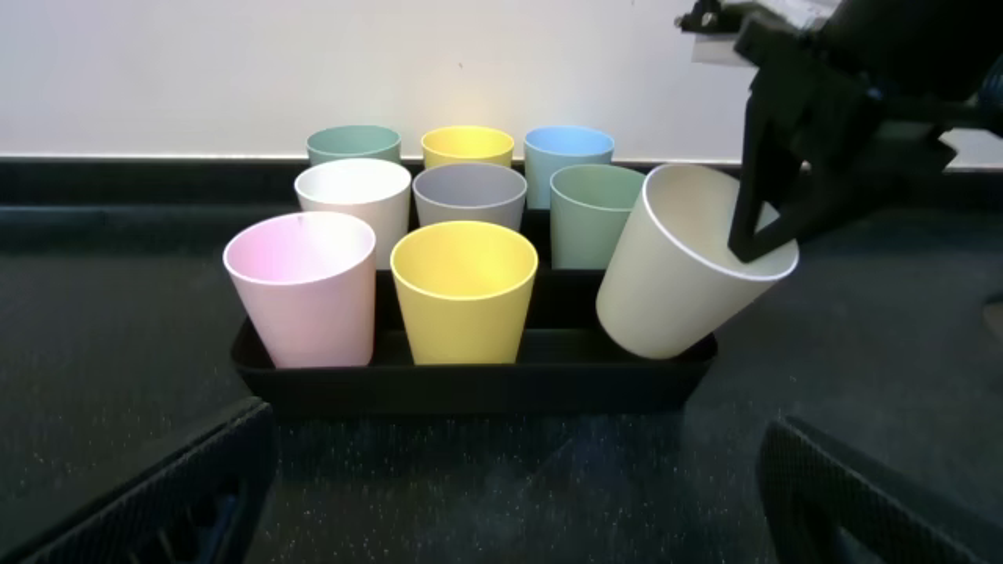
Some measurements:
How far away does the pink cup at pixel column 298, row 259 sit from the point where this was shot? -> Approximately 11.6 inches.
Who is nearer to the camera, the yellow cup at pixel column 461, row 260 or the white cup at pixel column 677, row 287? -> The white cup.
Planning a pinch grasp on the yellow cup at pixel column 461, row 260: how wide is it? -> Approximately 2.6 inches.
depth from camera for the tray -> Approximately 10.4 inches.
